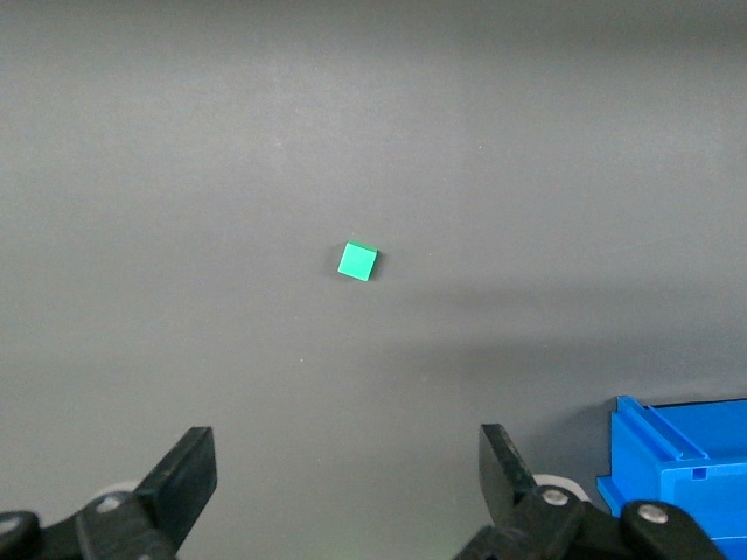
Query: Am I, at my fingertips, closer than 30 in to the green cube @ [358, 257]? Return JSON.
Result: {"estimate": true}
